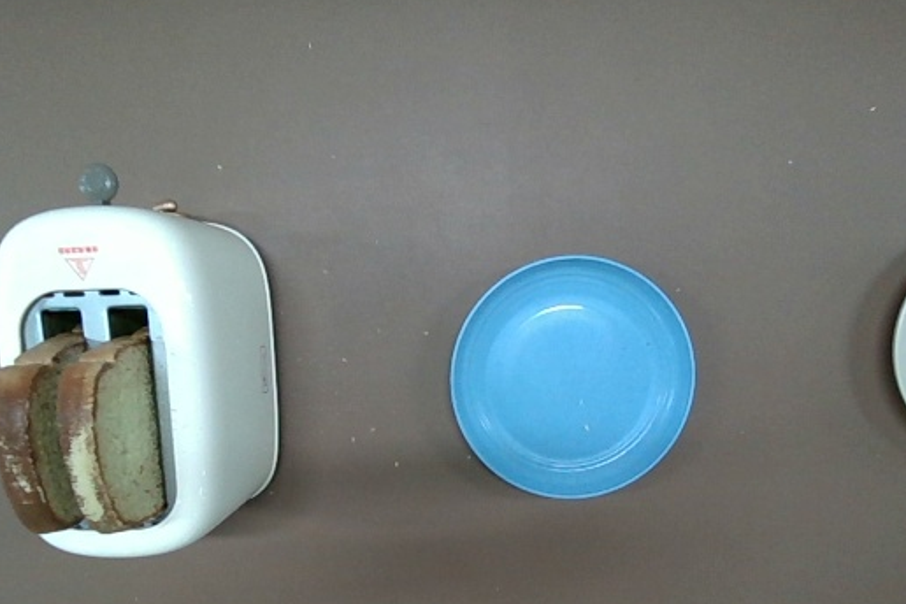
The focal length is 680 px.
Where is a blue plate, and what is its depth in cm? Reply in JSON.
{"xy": [573, 371], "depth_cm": 56.6}
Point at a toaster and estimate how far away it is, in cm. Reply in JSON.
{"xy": [116, 271], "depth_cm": 40.7}
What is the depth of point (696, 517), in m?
0.59
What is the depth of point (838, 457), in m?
0.58
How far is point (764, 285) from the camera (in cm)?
56.2
